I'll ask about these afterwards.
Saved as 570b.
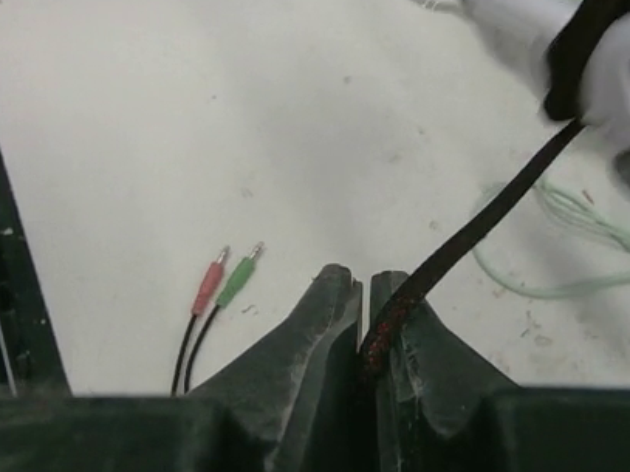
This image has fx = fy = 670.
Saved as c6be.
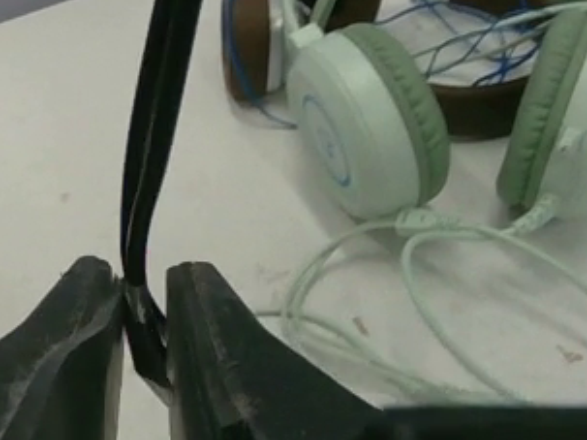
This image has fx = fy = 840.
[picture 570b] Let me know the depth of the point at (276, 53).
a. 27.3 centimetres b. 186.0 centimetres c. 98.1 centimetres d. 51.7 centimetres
d
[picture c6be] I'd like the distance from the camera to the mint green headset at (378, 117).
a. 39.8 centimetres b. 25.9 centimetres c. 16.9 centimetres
a
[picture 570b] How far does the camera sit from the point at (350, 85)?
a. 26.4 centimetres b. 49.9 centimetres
b
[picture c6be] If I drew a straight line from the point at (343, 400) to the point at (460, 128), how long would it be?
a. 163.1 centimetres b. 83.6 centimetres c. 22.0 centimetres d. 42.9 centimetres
d
